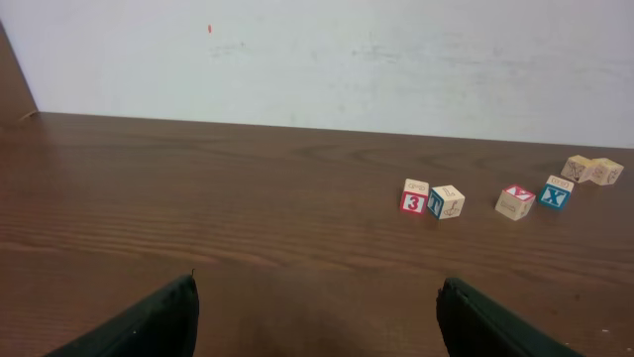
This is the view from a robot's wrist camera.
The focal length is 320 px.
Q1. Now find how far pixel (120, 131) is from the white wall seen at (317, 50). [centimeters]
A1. 37.4

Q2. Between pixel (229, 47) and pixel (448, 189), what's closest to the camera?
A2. pixel (448, 189)

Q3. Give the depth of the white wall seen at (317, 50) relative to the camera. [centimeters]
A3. 53.6

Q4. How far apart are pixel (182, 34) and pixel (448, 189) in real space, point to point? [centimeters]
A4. 48.3

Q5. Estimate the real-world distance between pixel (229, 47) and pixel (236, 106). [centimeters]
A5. 10.3

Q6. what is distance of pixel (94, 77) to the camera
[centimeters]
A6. 58.0

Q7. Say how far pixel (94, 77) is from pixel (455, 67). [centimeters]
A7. 64.0

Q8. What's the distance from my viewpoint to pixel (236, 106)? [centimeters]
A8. 59.3

